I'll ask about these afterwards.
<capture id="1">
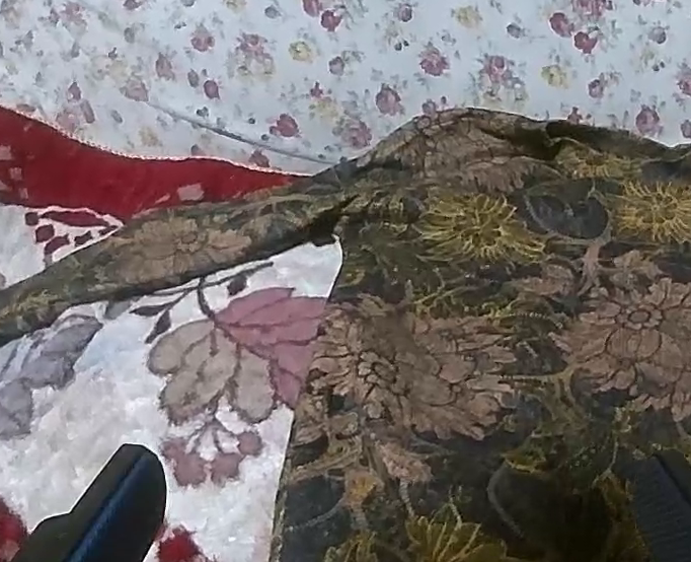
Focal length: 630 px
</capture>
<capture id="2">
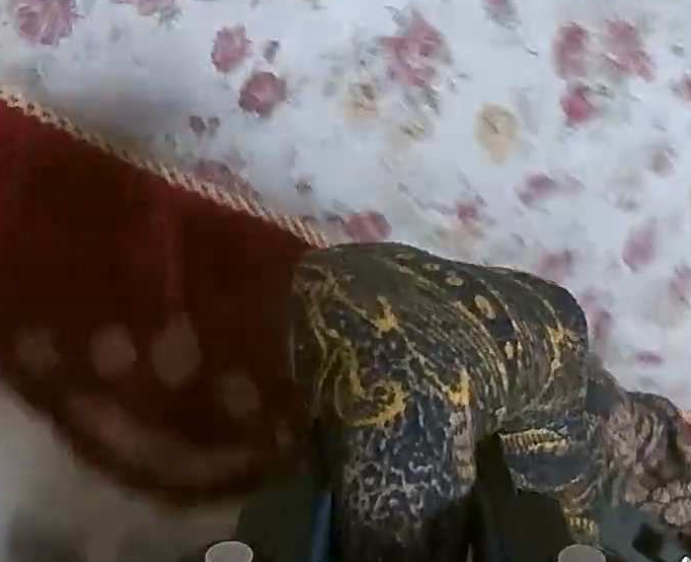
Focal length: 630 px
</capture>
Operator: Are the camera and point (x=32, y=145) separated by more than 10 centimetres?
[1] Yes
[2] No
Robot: [1]
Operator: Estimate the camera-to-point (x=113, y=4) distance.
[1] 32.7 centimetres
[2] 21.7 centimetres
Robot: [2]
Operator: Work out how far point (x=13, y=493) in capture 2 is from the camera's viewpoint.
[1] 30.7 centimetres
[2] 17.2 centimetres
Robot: [2]
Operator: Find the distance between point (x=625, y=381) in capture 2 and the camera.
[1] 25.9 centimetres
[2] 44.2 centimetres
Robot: [2]
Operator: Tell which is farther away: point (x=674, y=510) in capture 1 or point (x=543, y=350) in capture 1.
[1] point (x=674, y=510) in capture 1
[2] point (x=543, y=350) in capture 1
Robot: [2]
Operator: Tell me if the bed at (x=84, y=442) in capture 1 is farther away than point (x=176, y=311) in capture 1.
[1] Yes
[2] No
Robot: [2]
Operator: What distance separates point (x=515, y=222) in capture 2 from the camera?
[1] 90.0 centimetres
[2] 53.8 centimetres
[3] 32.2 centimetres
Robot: [3]
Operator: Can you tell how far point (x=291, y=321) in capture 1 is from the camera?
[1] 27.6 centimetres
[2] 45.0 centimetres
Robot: [2]
